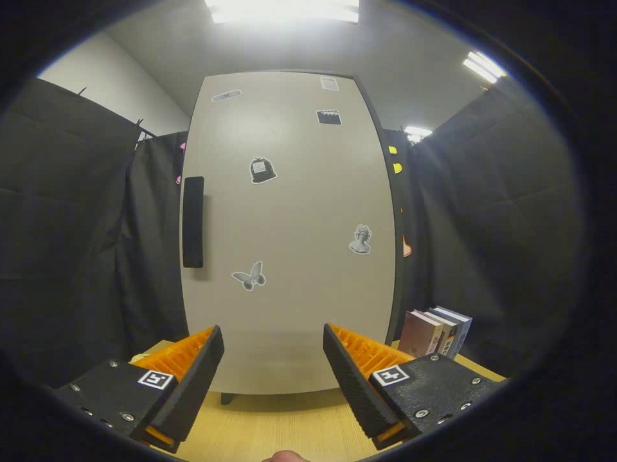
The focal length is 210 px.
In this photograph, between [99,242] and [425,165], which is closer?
[99,242]

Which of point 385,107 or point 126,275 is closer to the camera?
point 126,275

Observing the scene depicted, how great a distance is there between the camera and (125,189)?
2.553ft

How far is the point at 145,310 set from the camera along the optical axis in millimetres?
715

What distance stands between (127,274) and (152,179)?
566 millimetres

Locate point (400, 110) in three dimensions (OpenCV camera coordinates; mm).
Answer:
(1449, -2045, 2413)

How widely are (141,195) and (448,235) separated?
1.526 m

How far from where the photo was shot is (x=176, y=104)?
192.9 centimetres

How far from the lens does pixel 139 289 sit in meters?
0.722

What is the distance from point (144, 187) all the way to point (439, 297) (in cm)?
158.6

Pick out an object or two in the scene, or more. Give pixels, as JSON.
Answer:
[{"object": "cabinet", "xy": [288, 231]}]

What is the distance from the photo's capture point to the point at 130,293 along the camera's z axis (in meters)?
0.701

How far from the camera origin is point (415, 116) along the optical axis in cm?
247.0

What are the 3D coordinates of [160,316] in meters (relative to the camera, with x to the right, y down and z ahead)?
(-0.682, 0.467, 0.732)

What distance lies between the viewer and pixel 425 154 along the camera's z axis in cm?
95.3

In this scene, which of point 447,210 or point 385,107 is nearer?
point 447,210

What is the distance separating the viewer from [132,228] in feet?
2.455

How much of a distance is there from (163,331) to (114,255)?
19.83 inches
